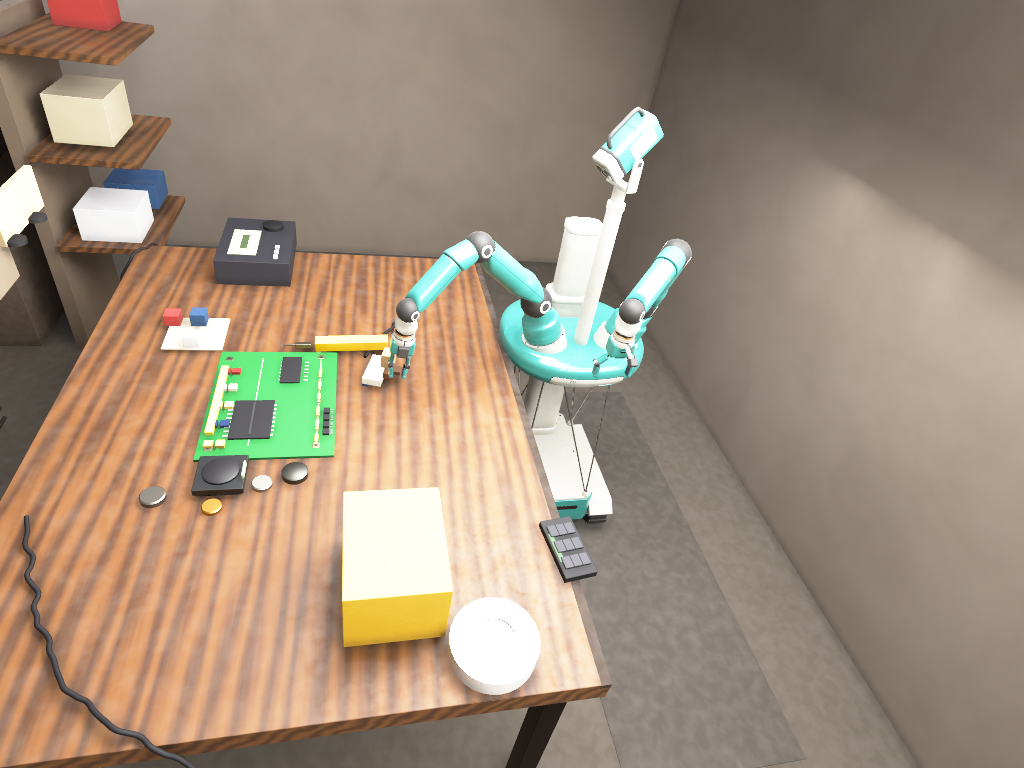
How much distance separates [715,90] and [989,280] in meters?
1.909

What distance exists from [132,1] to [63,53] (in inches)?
45.32

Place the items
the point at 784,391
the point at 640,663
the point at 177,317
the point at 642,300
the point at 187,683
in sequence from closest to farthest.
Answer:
the point at 187,683 → the point at 642,300 → the point at 177,317 → the point at 640,663 → the point at 784,391

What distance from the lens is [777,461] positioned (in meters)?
2.793

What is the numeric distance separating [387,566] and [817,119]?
2.472 m

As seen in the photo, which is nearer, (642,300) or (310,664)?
(310,664)

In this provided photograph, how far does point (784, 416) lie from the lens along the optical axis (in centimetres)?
274.6

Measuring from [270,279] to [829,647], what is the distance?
2592mm

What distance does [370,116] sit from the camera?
368.7 centimetres

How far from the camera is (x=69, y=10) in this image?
248.7 centimetres

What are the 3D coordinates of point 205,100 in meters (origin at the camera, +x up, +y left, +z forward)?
(1.601, 1.731, 3.463)

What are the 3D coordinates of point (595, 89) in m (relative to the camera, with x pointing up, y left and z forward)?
(1.845, -0.523, 3.842)

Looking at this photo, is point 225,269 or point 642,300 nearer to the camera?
point 642,300

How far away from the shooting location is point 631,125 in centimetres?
176.6

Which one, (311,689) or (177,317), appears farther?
(177,317)

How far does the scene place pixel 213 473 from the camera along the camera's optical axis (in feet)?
5.143

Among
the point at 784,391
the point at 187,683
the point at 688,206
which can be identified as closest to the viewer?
the point at 187,683

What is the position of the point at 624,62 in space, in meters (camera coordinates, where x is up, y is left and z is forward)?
(1.978, -0.692, 3.772)

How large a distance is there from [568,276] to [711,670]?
1540 millimetres

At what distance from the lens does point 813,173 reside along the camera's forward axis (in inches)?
101.02

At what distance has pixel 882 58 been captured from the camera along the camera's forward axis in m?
2.229

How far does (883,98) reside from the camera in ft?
7.302

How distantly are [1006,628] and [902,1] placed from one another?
2091 mm
